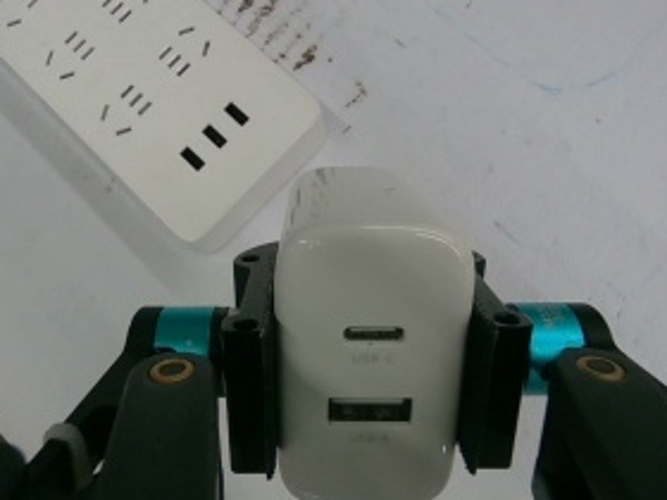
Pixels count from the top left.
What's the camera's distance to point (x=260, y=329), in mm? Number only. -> 77
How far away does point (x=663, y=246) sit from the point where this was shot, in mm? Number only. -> 239
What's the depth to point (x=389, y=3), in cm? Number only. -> 26.6
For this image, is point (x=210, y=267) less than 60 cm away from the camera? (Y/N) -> Y
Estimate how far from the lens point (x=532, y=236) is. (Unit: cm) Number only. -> 24.2
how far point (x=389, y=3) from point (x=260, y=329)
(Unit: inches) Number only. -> 9.3
